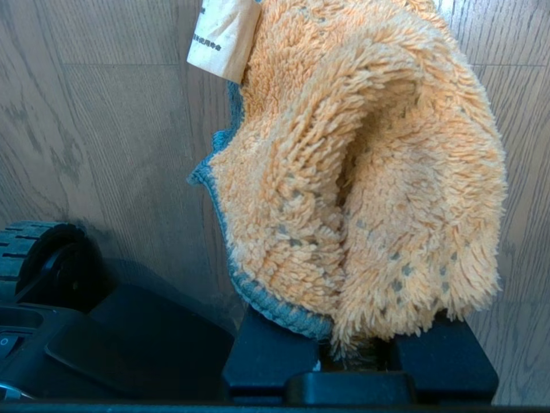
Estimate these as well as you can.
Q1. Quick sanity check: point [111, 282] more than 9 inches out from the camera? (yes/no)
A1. Yes

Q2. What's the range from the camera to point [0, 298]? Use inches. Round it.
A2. 15 inches

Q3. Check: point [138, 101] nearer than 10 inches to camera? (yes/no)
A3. No

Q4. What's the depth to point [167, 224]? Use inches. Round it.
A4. 19 inches

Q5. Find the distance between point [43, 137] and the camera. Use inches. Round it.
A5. 18 inches

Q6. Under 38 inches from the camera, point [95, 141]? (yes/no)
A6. Yes

